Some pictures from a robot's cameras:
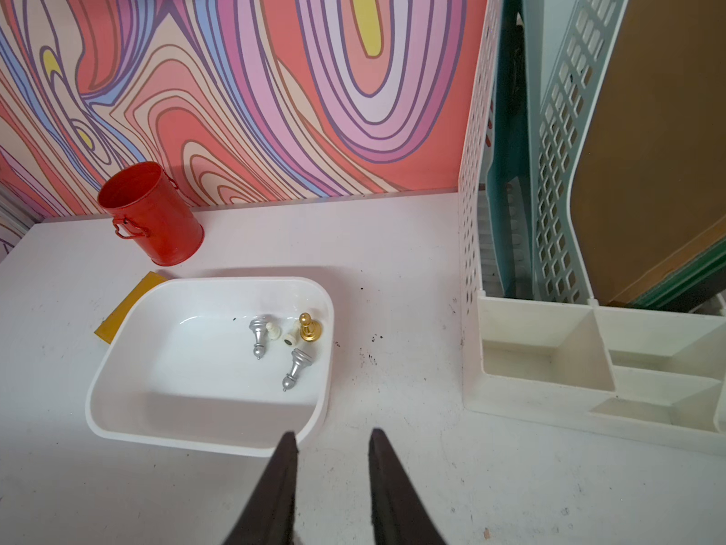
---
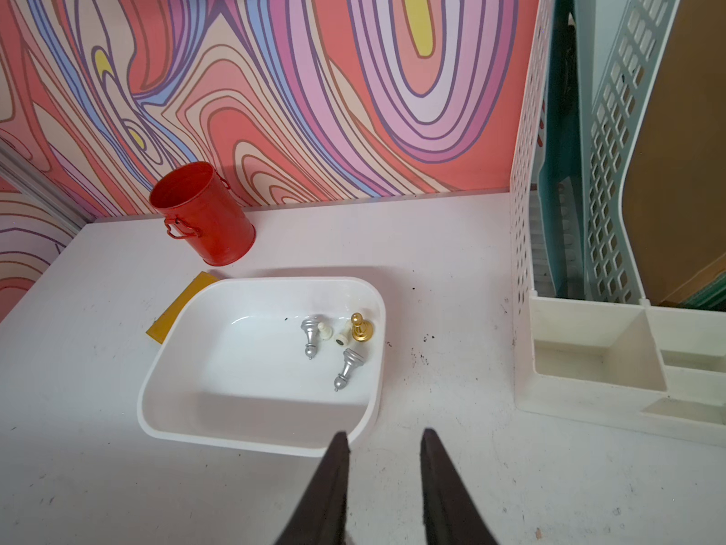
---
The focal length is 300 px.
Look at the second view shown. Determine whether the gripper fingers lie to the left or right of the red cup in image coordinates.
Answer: right
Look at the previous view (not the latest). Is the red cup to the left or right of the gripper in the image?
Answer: left
